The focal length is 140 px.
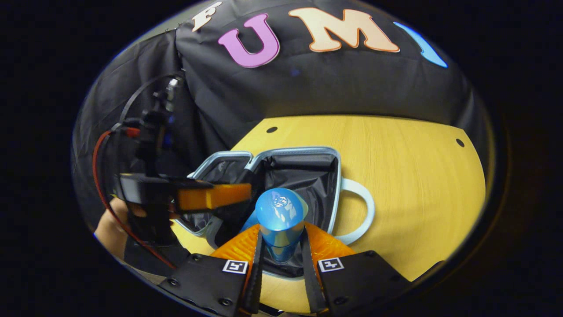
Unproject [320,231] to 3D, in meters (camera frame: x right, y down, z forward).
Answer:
(0.037, 0.073, 0.113)

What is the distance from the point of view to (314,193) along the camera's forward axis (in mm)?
333

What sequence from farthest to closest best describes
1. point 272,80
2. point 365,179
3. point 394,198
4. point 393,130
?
point 272,80 → point 393,130 → point 365,179 → point 394,198

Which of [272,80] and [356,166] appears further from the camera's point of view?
[272,80]

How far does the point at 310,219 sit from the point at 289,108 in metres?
0.555

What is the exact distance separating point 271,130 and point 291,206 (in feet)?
1.927

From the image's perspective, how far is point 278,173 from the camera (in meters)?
0.418

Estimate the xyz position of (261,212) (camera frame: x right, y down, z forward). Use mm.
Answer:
(-14, 38, 88)

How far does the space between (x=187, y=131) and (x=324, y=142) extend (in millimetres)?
758

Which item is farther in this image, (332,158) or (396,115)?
(396,115)

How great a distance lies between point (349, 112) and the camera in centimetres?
54.7

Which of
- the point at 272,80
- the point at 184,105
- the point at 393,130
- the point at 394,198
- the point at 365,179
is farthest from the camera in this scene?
the point at 184,105

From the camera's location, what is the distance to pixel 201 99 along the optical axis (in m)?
0.731

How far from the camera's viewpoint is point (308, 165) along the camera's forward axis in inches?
14.64

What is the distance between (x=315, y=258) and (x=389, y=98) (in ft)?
2.156

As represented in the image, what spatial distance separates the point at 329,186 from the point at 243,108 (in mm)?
641

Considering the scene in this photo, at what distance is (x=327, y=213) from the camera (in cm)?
26.2

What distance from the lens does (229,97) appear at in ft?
2.200

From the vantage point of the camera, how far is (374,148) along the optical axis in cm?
38.2

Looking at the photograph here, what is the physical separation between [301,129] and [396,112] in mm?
458

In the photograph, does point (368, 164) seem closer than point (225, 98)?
Yes

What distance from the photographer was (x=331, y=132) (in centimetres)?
50.3

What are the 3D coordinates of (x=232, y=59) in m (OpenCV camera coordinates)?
(-0.241, -0.564, 0.480)
